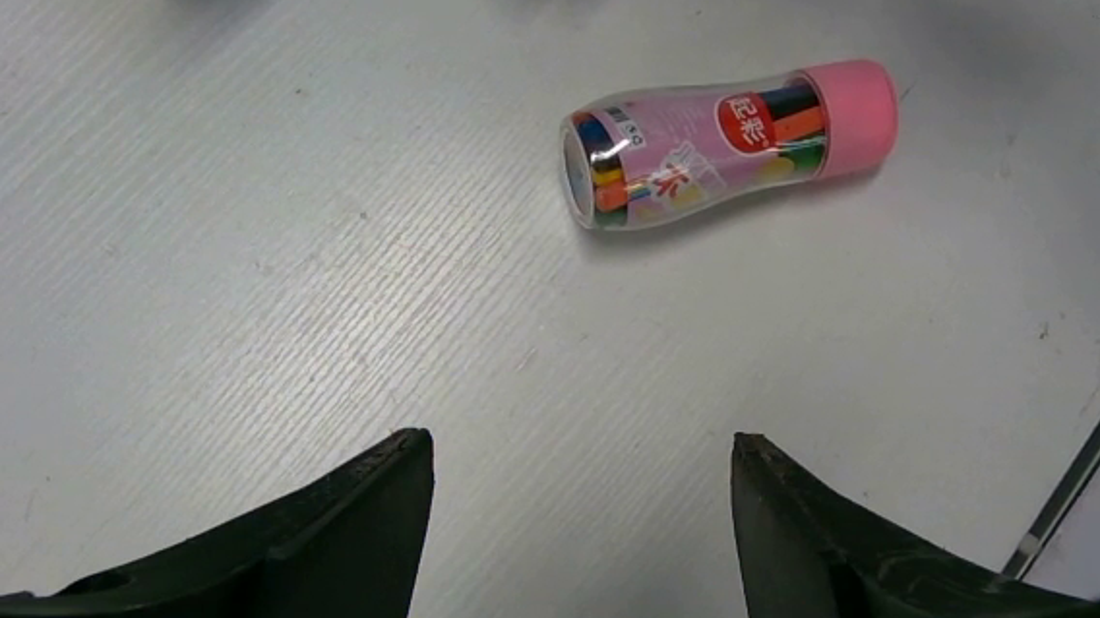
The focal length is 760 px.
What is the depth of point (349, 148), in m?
0.291
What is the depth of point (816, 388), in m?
0.311
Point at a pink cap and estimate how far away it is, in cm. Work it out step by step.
Pixel: (858, 90)
Opposite edges: (846, 63), (862, 168)
Size in the image = √((862 − 846)² + (168 − 63)²) = 106 px
Actual size ≈ 4.0 cm
Distance from the camera = focal length × actual size / size in the image = 760 × 4.0 / 106 = 28.7 cm
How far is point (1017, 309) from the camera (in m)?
0.328
